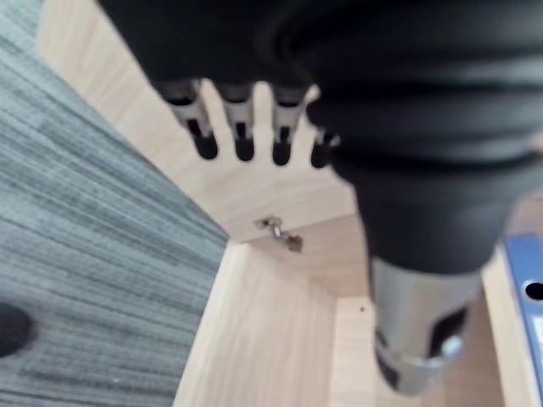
sensor-to-pixel (174, 337) distance (centimeters):
43.0
deeper of pixel (58, 220) and pixel (87, 25):
pixel (58, 220)
pixel (74, 305) range from camera (centimeters):
34.8
pixel (237, 363) z-depth (centimeters):
43.3
sensor-to-pixel (194, 115) distance (centimeters):
12.6
